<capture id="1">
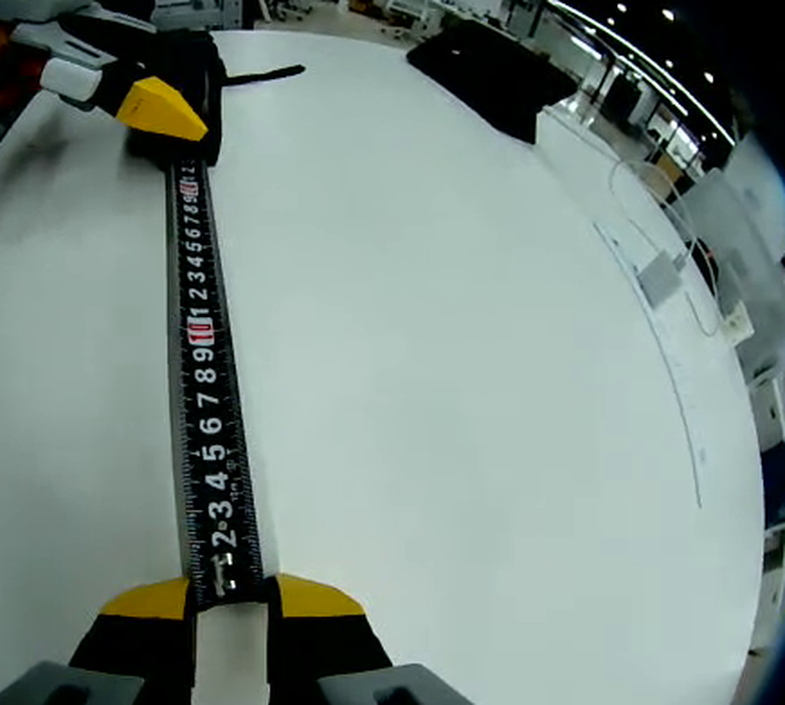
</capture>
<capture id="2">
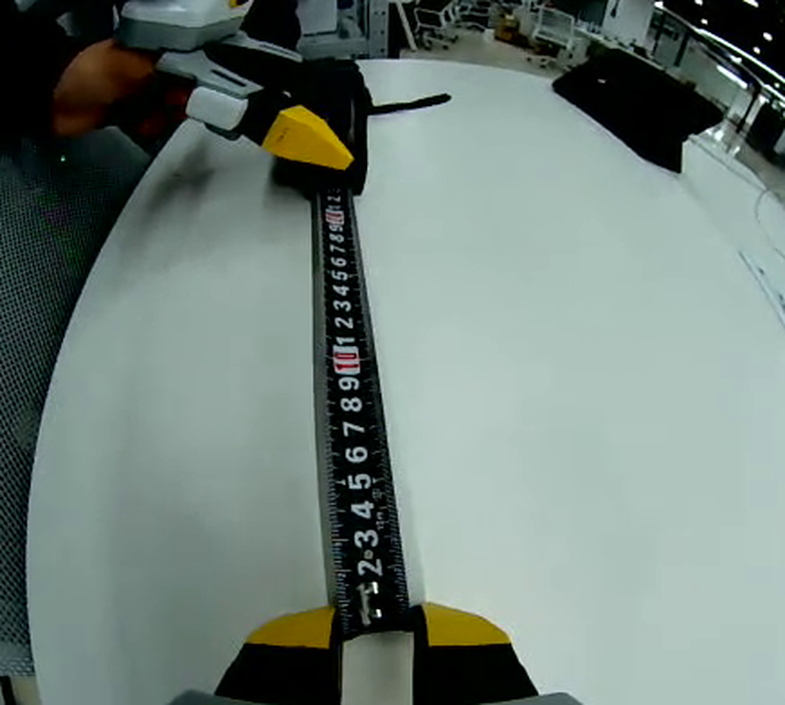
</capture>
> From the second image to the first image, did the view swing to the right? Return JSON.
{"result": "yes"}
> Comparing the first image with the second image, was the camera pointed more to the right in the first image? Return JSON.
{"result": "yes"}
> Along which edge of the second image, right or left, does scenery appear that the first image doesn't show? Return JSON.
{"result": "left"}
